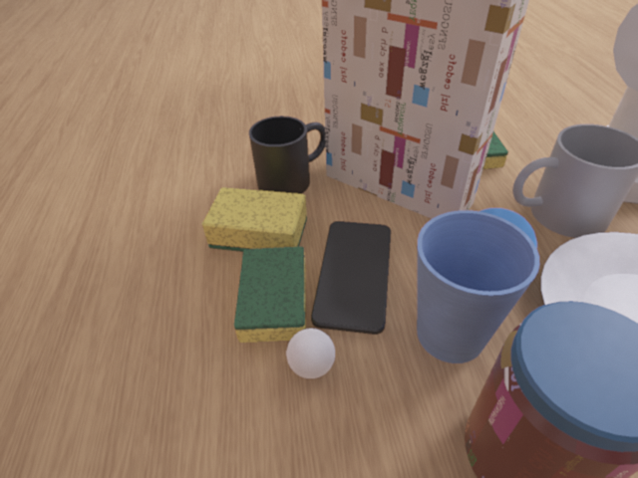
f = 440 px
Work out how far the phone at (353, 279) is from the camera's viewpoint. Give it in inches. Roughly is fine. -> 17 inches
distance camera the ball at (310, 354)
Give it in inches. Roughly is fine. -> 14 inches
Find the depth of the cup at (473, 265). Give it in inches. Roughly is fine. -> 15 inches
